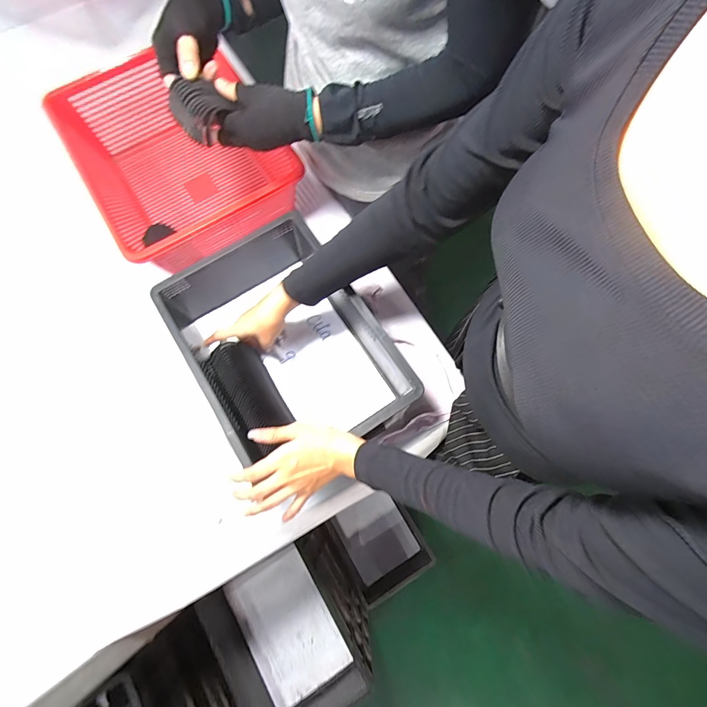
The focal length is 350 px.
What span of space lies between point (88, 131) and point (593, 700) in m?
1.956

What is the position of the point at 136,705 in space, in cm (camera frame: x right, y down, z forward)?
(-38.0, 61.8, 62.0)

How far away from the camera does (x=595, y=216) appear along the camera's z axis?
0.595ft

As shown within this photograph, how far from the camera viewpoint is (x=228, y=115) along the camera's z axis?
1.408 feet

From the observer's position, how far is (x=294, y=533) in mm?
516

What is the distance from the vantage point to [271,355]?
587mm

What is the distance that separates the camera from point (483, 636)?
110.7 cm

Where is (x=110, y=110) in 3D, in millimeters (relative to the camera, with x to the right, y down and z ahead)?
(-459, -461, 671)

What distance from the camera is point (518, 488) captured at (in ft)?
1.028

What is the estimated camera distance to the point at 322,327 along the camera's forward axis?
1.987 ft

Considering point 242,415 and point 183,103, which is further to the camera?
point 242,415

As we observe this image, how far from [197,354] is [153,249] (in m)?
0.165

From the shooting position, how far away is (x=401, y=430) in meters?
0.555

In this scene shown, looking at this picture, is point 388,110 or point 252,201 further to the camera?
point 252,201

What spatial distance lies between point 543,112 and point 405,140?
11.90 inches

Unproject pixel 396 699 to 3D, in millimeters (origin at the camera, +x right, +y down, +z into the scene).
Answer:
(127, 1019, 1042)

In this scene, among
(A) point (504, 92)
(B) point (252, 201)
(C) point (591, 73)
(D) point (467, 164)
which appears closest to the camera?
(C) point (591, 73)

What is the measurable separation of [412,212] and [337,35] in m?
0.239

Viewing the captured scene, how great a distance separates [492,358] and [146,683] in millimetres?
840

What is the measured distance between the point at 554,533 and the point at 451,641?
1135mm

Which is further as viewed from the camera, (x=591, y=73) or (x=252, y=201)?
(x=252, y=201)

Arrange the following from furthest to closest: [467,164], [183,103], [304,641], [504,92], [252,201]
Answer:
[304,641] > [252,201] > [183,103] > [467,164] > [504,92]

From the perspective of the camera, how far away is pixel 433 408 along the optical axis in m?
0.566
